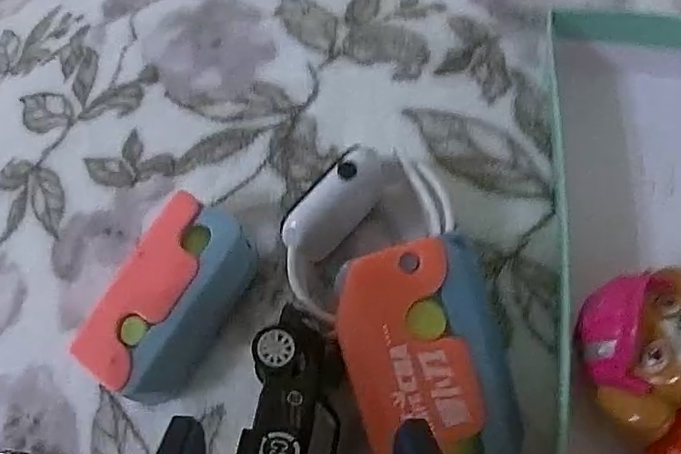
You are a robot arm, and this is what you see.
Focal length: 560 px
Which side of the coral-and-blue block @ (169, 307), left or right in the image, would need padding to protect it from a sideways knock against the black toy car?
Right.
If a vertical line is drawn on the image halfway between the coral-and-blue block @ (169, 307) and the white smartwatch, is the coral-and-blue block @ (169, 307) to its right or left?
Left.
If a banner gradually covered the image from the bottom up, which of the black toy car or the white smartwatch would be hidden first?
The black toy car.
